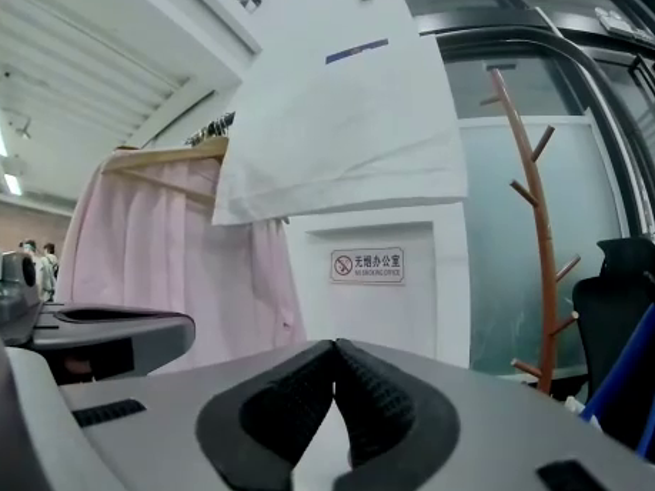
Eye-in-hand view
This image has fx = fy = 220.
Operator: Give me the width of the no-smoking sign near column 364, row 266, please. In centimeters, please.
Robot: 12.1 centimeters.
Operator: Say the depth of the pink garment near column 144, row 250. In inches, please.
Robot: 10.6 inches.
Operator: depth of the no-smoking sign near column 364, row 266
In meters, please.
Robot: 0.696 meters.
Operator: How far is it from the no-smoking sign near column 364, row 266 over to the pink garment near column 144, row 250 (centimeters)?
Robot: 58.2 centimeters.
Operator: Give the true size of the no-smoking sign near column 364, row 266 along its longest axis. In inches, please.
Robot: 10.0 inches.
